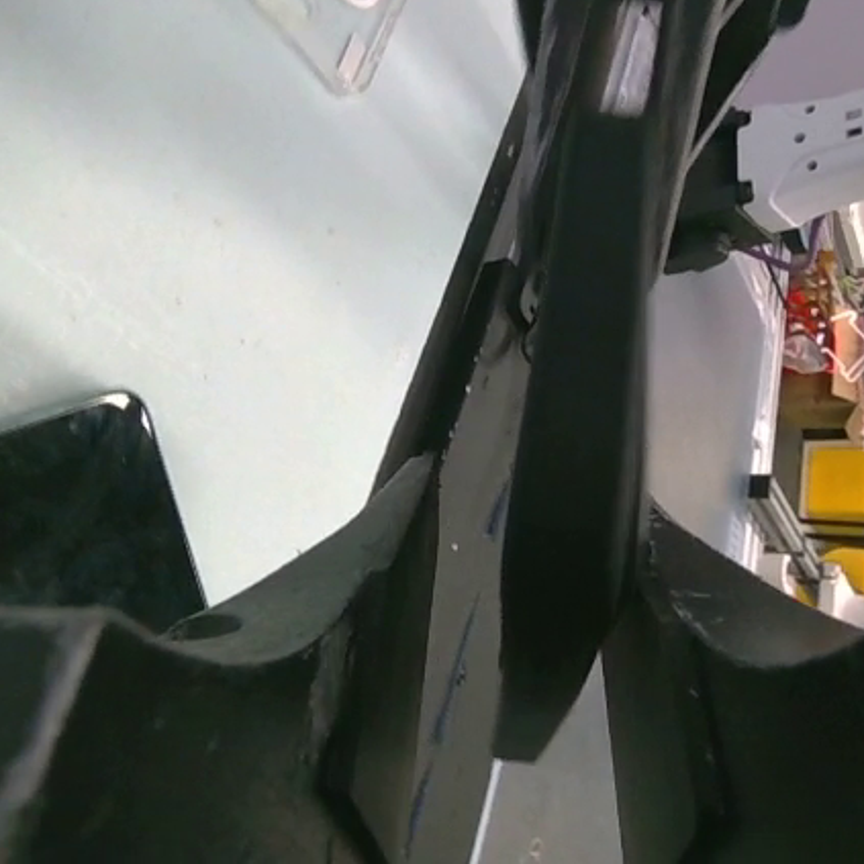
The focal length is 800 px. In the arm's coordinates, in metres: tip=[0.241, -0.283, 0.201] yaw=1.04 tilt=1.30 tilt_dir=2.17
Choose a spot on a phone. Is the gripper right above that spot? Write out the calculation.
Phone: pixel (58, 515)
Where the gripper would land: (25, 498)
Offset right in the picture ~ 0.012 m
Offset up in the picture ~ -0.006 m
Picture right, in the arm's axes = (cos(yaw), sin(yaw)) = (cos(1.04), sin(1.04)) = (0.506, 0.862)
Picture up, in the arm's axes = (-sin(yaw), cos(yaw)) = (-0.862, 0.506)
Move = offset right * picture right + offset up * picture up = 0.012 * (0.506, 0.862) + (-0.006) * (-0.862, 0.506) = (0.011, 0.007) m
New position = tip + move = (0.241, -0.283) + (0.011, 0.007) = (0.252, -0.276) m
Length of the move = sqrt(0.011**2 + 0.007**2) = 0.013 m
Lined up (within 0.02 m)? 0.013 < 0.02, so yes
